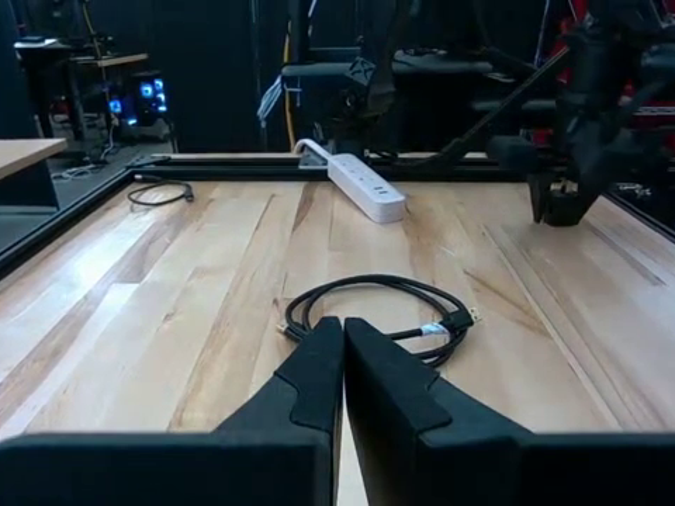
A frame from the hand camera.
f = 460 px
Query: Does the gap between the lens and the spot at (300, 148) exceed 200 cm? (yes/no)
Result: no
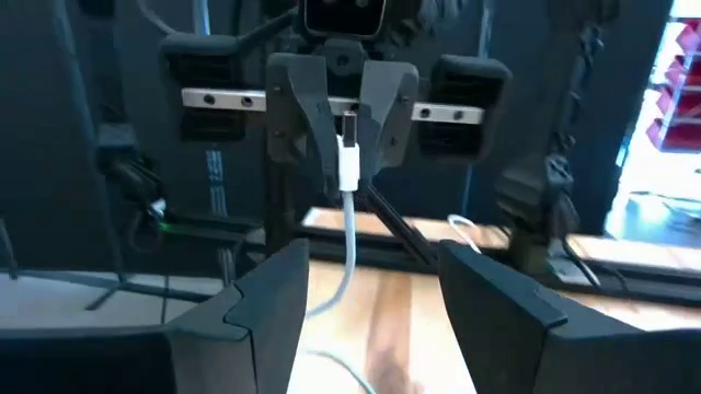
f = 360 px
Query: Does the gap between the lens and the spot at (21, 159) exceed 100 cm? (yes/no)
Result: yes
